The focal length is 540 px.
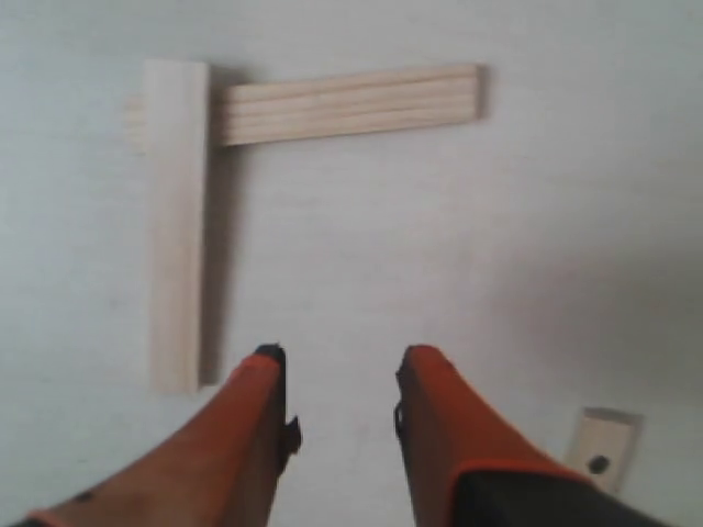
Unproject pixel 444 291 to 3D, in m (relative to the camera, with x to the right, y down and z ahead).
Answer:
(0.033, 0.018, 0.193)

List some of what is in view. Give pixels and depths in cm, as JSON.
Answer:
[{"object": "crosswise stick", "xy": [346, 101], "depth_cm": 17.0}, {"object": "lengthwise stick", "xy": [177, 220], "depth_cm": 16.9}]

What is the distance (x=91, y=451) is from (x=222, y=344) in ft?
0.208

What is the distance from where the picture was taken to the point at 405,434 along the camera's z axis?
11.4 centimetres

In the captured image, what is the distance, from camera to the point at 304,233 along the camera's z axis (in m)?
0.186

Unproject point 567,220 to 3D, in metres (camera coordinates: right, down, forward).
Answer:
(0.076, -0.007, 0.189)

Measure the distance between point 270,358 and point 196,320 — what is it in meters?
0.086

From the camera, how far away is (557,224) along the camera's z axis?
0.622 feet

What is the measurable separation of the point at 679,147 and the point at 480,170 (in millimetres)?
68

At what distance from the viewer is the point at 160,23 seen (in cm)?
17.2

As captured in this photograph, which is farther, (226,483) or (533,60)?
(533,60)

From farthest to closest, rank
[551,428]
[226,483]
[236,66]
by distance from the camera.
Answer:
[551,428]
[236,66]
[226,483]

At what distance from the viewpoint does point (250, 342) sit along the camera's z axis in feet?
0.633

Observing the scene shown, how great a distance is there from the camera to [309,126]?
0.557 ft

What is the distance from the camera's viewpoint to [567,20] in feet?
0.579

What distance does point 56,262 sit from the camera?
0.607ft

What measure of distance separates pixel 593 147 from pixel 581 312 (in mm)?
59

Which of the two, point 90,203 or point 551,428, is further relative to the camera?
point 551,428
